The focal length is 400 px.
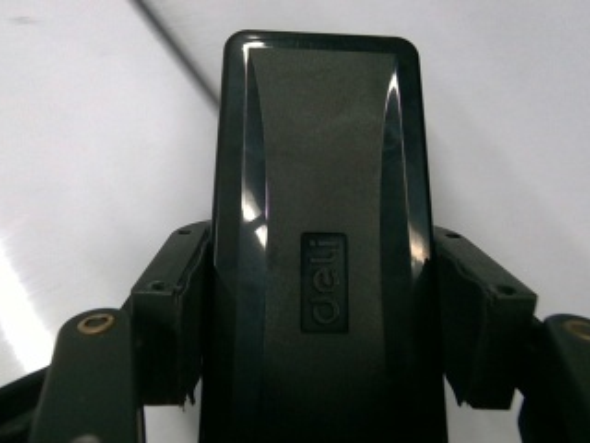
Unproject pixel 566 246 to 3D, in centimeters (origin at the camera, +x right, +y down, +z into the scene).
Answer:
(8.7, 0.8, 13.3)

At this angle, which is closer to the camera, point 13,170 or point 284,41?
point 284,41

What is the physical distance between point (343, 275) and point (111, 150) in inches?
3.29

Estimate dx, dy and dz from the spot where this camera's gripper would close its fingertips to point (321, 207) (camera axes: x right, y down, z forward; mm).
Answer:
(3, -9, -34)

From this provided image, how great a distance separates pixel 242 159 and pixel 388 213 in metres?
0.031

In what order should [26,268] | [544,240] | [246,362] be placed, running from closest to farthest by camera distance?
[246,362] → [26,268] → [544,240]

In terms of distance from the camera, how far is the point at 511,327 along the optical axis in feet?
0.209

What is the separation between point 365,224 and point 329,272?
0.039 feet

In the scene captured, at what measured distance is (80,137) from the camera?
118mm

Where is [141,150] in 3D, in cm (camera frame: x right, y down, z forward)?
(-4.7, -2.2, 11.9)

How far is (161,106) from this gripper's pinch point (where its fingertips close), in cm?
6.3

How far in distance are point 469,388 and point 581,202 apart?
0.338 ft

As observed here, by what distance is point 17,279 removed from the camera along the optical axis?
0.346ft

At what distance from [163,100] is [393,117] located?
0.248 feet

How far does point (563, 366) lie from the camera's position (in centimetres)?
5.5

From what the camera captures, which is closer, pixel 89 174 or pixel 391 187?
pixel 391 187

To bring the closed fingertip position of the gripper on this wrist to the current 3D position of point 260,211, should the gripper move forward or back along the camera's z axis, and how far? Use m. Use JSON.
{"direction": "back", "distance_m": 0.035}

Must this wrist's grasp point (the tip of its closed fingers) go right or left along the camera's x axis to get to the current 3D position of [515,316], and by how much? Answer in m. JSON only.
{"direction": "right", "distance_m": 0.031}

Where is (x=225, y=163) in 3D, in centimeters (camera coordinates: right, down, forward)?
(-1.4, -1.2, 8.1)

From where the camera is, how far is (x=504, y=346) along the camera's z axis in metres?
0.065

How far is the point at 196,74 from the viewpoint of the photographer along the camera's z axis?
12.9cm

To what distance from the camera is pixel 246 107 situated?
0.083 m

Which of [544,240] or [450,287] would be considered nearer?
[450,287]

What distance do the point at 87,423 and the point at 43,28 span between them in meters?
0.135

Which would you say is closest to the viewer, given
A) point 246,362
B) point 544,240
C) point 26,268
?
point 246,362

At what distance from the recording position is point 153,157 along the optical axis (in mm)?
119

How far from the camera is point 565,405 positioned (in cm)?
5.3
